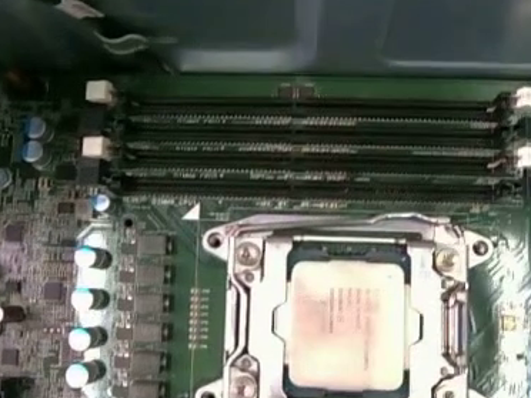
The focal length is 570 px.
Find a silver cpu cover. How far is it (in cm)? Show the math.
Position in the image: (346, 337)
Opposite edges: (226, 325), (467, 325)
Size in the image = 467 - 226 = 241 px
True size ≈ 8.2 cm
Depth = focal length · true size / size in the image = 570 · 8.2 / 241 = 19.4 cm
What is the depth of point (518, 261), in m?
0.199
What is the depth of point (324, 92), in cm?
20.9
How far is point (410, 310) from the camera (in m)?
0.192
